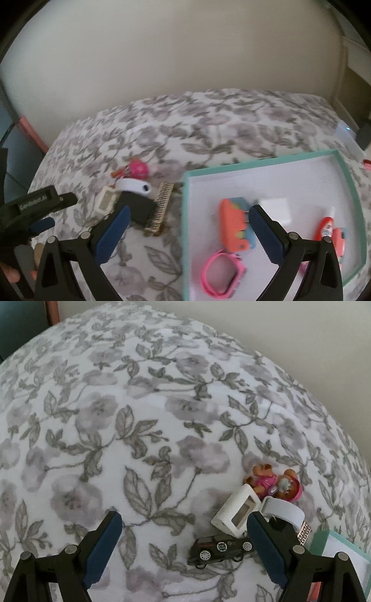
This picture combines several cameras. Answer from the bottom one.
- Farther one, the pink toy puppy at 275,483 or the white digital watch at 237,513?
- The pink toy puppy.
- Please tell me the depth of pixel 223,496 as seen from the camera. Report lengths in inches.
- 7.8 in.
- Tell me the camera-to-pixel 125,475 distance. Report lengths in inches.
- 7.5 in.
